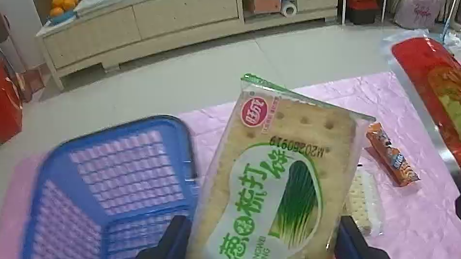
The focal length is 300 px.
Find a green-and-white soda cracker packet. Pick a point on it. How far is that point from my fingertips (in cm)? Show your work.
Where the fingertips would meet: at (260, 220), depth ≈ 13.1 cm
Green-and-white soda cracker packet: at (276, 205), depth ≈ 11.2 cm
Forward = object depth - fingertip depth = 11.2 - 13.1 = -1.9 cm
Right of the fingertips ≈ 0.6 cm
Down from the fingertips ≈ -1.1 cm
Total distance = √(forward² + right² + down²) = √((-1.9)² + 0.6² + (-1.1)²) = 2.3 cm
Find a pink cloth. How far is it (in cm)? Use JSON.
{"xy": [426, 254], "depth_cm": 29.1}
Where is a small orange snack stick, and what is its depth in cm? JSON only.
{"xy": [392, 154], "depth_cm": 36.8}
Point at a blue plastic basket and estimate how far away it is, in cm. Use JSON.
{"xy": [101, 186], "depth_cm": 31.9}
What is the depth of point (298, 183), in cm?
11.6
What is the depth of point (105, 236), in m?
0.335
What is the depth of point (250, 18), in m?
1.548
